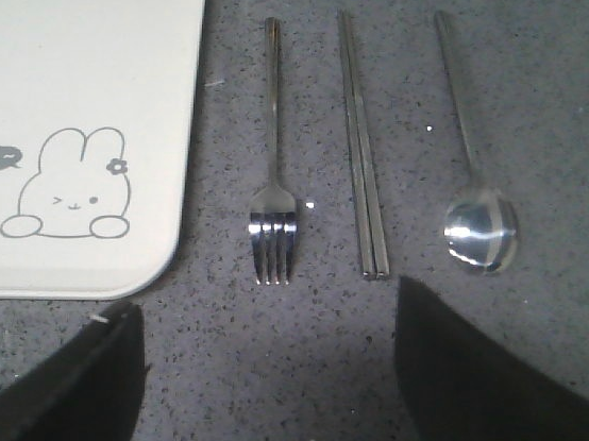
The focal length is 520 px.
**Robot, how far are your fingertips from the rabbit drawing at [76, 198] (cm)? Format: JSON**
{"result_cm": 20.0}

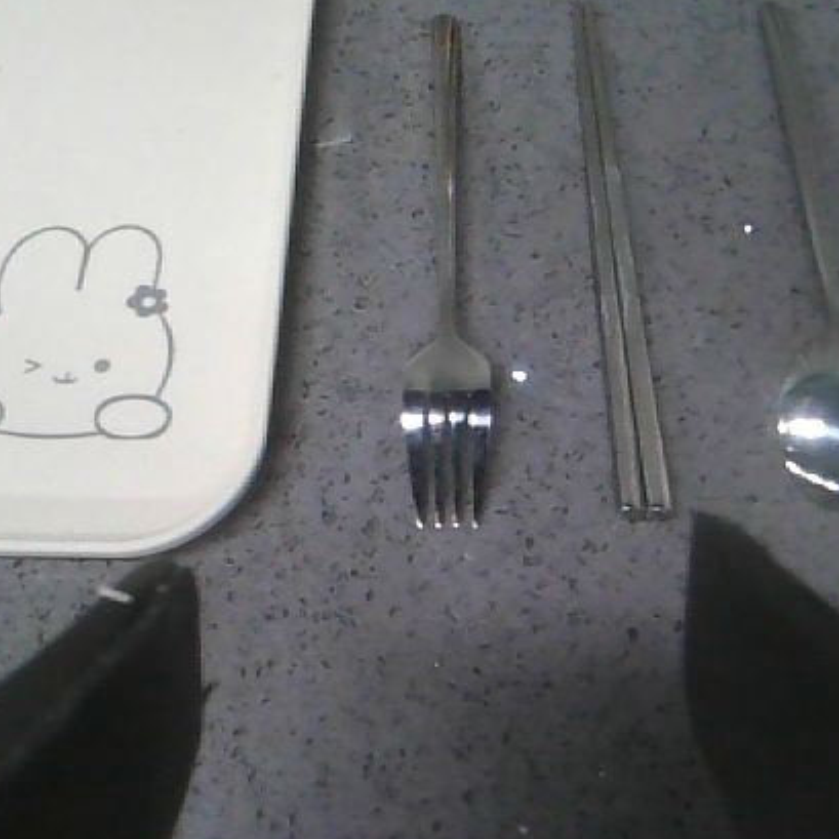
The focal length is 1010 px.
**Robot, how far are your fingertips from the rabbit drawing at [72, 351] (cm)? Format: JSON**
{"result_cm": 20.3}

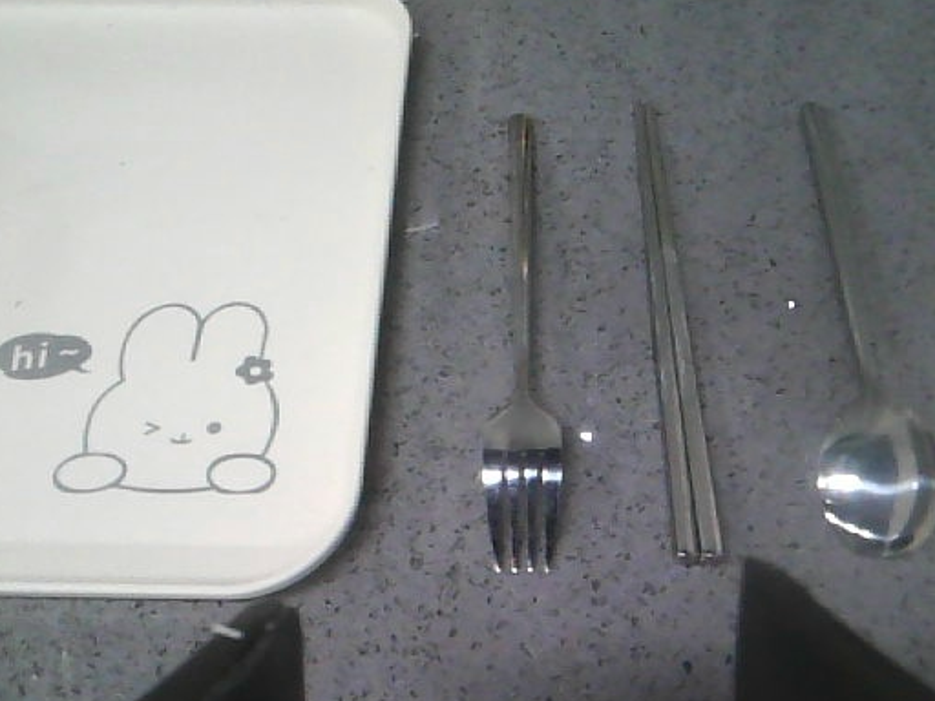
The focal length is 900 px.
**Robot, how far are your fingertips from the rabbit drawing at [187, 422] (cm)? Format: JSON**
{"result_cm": 20.0}

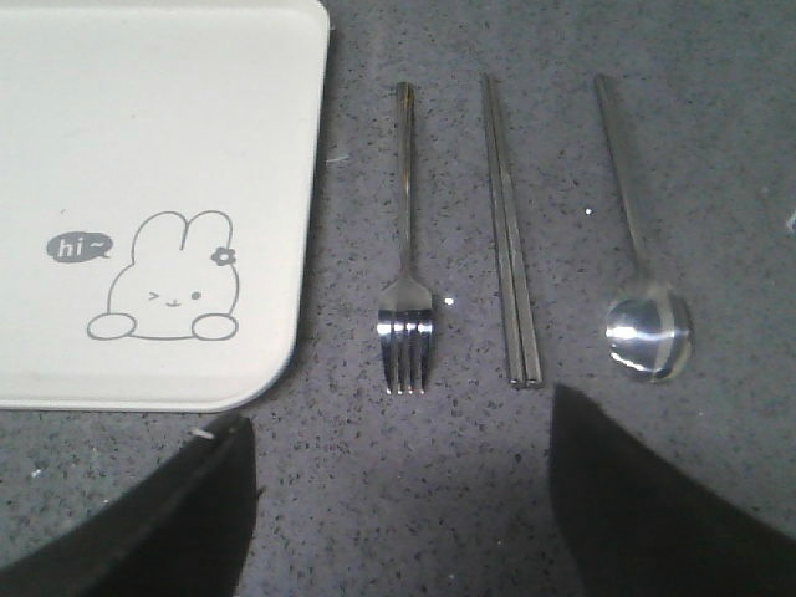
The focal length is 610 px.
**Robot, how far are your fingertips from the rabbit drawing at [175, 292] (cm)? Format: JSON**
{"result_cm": 20.1}

